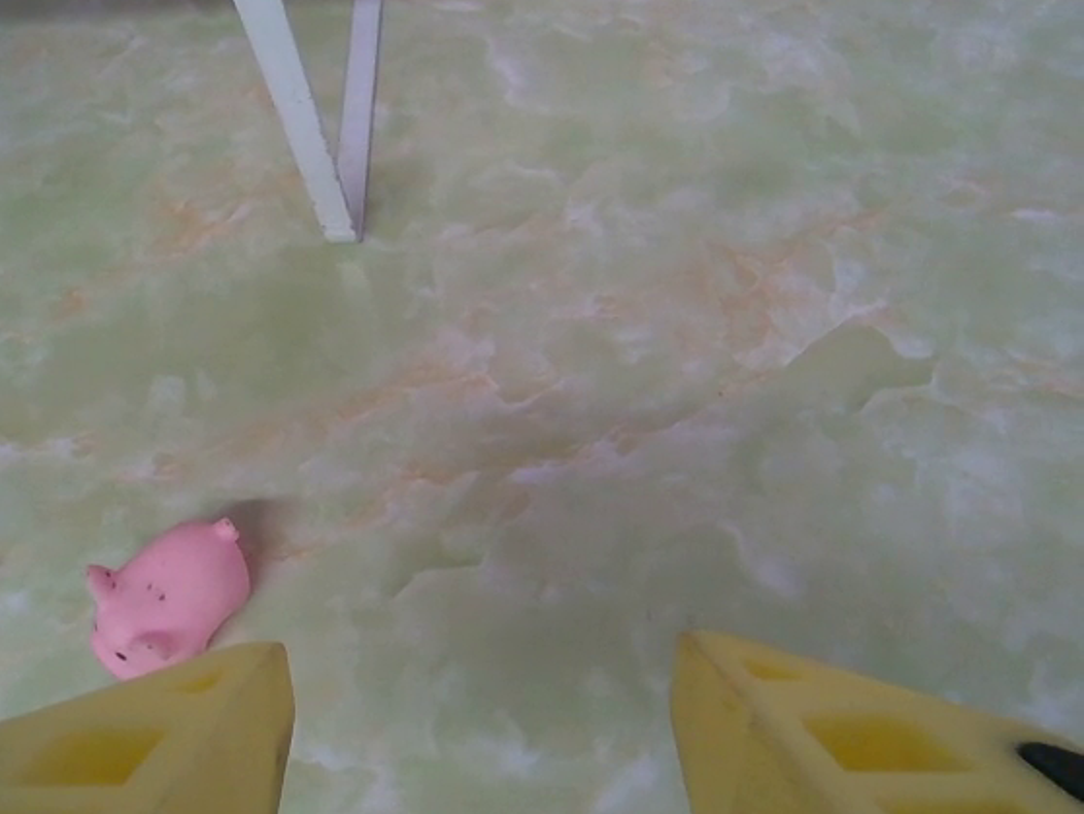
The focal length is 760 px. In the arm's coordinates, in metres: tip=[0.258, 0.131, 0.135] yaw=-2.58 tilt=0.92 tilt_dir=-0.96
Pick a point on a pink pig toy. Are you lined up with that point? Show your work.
Pink pig toy: pixel (162, 607)
Where the gripper would land if it went straight down: (515, 729)
Gap right in the picture ≈ -0.091 m
Gap up in the picture ≈ 0.029 m
Picture right, in the arm's axes = (cos(yaw), sin(yaw)) = (cos(-2.58), sin(-2.58)) = (-0.846, -0.533)
Picture up, in the arm's axes = (-sin(yaw), cos(yaw)) = (0.533, -0.846)
Move = gap right × picture right + gap up × picture up = -0.091 × (-0.846, -0.533) + 0.029 × (0.533, -0.846) = (0.092, 0.024) m
Target = tip + move = (0.258, 0.131) + (0.092, 0.024) = (0.350, 0.155) m
Distance to move = √(0.092² + 0.024²) = 0.095 m
Lined up (within 0.02 m)? 0.095 ≥ 0.02, so no
